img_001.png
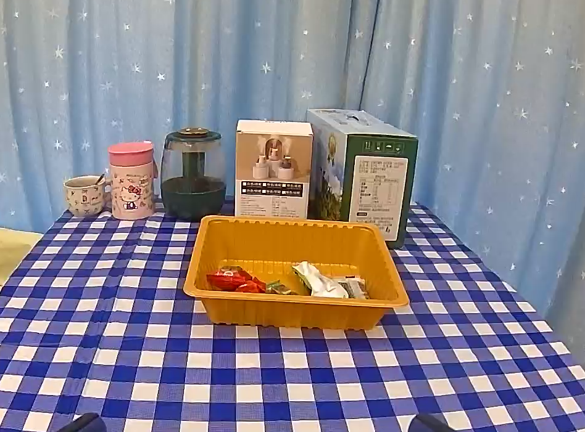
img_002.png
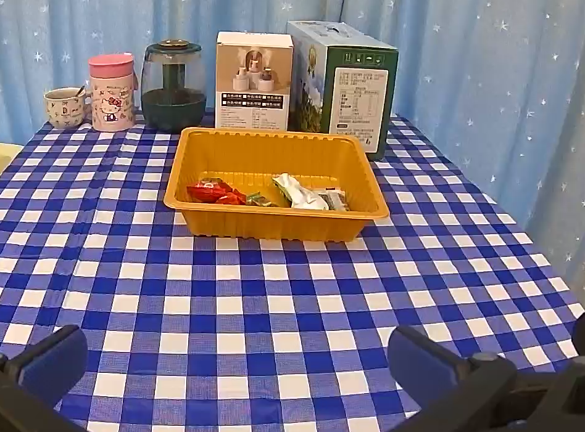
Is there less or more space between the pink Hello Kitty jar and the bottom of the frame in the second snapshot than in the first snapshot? more
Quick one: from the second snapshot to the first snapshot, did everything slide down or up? down
